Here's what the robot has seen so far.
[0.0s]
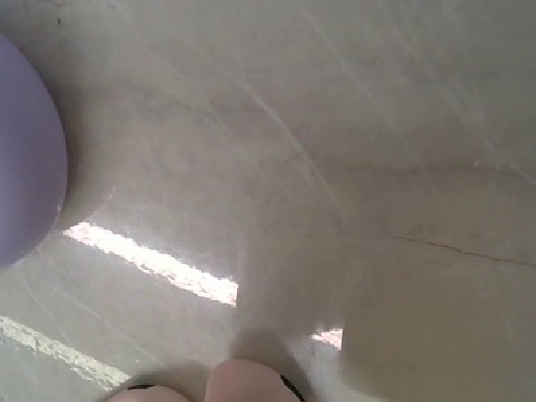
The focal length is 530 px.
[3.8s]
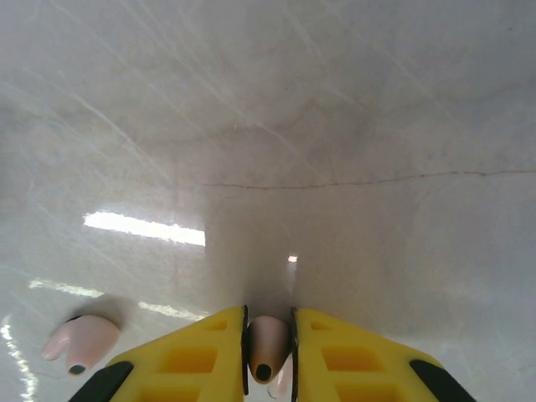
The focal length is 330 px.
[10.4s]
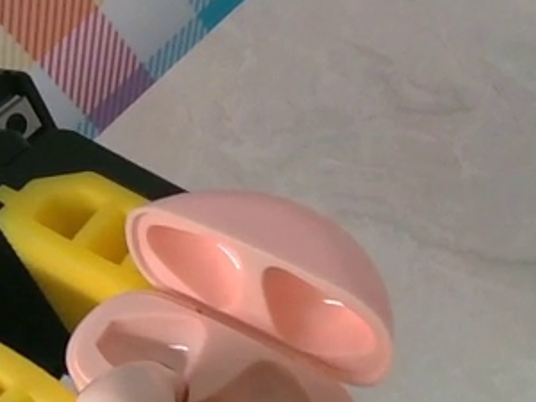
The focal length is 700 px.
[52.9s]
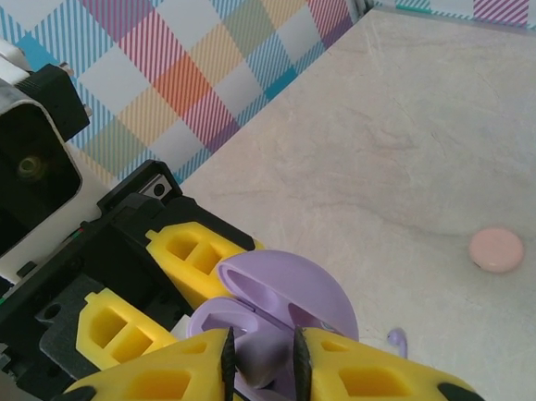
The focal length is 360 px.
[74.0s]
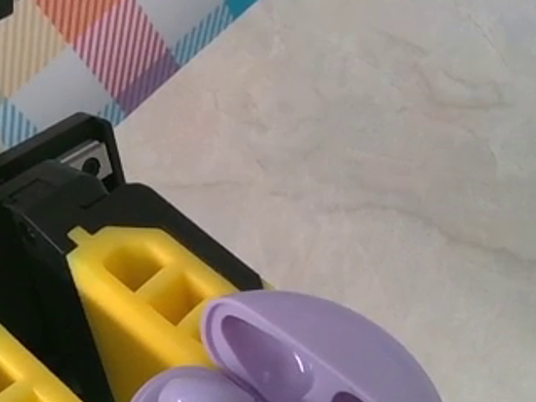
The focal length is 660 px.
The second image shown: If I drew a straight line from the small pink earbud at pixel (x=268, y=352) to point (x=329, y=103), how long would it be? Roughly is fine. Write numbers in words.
Six centimetres.

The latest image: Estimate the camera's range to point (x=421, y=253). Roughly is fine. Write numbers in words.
Forty-eight centimetres.

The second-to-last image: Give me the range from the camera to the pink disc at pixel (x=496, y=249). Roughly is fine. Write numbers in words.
Thirty-eight centimetres.

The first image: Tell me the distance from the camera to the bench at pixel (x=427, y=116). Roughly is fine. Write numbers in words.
Eight centimetres.

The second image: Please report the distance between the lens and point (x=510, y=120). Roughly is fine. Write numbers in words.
Six centimetres.

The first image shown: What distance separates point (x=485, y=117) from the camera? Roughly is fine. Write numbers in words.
Eight centimetres.

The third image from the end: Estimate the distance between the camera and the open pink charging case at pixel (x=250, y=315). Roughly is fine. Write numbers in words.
Eleven centimetres.

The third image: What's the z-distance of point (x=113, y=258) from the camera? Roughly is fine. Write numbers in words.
Thirteen centimetres.

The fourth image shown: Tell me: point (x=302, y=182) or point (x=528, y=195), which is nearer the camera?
Point (x=528, y=195).

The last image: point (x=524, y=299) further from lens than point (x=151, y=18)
No.

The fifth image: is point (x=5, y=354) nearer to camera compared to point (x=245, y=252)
Yes.

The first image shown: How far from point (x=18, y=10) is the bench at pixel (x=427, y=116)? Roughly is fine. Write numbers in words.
Seven centimetres.

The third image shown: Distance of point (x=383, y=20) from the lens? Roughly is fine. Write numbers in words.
Sixty-six centimetres.

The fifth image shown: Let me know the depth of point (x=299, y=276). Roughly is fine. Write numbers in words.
Fifty-one centimetres.

